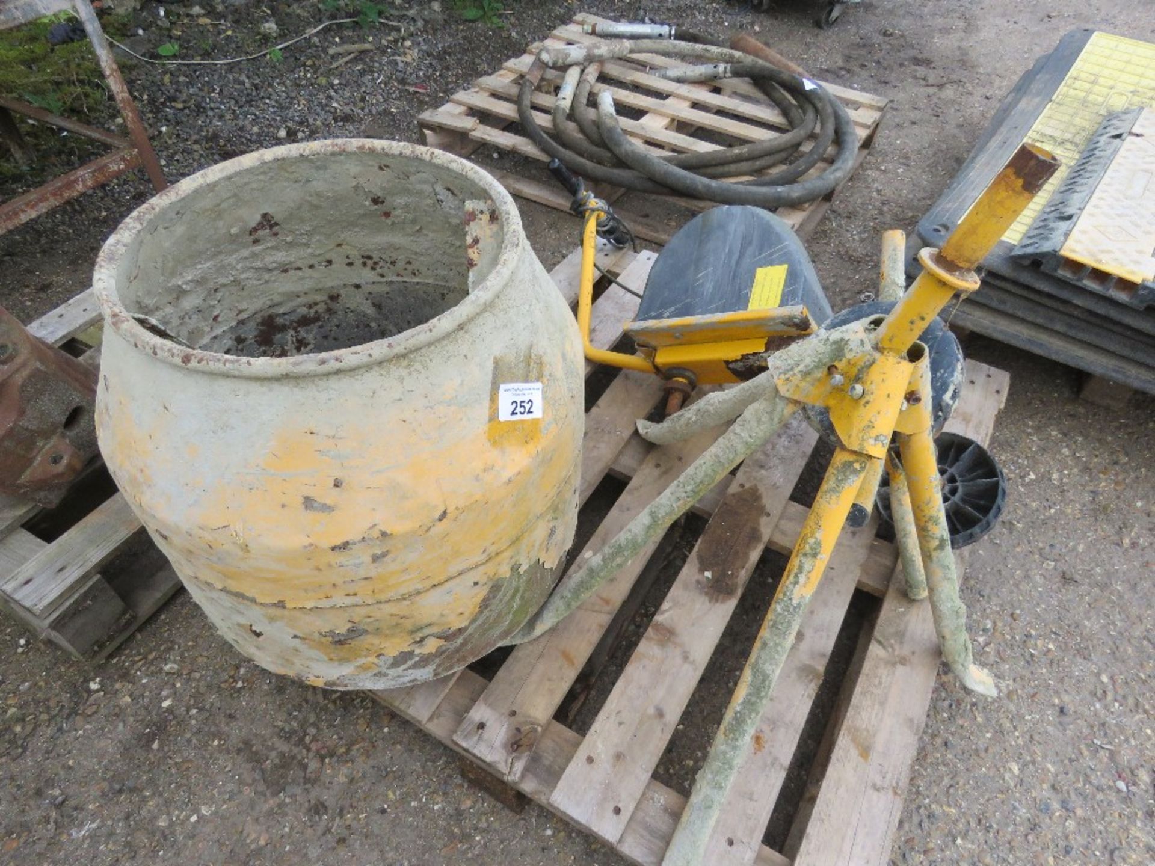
**Question:** Say the depth of the wooden pallet at x=652, y=128. Roughly is fine. Write numbers in words.
**Answer:** two hundred thirteen centimetres

**Question:** In this picture, how far from the camera is the coiled hose? Roughly is fine. Write numbers in words.
**Answer:** one hundred ninety-eight centimetres

**Question:** Given the spot at pixel x=1140, y=221 and the wooden plank at x=678, y=643, return the one closer to the camera.
**Answer:** the wooden plank at x=678, y=643

**Question:** depth from camera for the rusty drum rim
Roughly is fine. Write numbers in words.
**Answer:** ninety centimetres

**Question:** Which has the lower depth value, the black motor cover or the spot at pixel x=1070, y=405?
**Answer:** the black motor cover

**Question:** What's the camera's distance to the spot at pixel x=146, y=488? Roughly is fine. Write numbers in words.
**Answer:** ninety-seven centimetres

**Question:** Distance of the spot at pixel x=294, y=109 from the lens? Roughly is fine. Write numbers in words.
**Answer:** two hundred forty-six centimetres

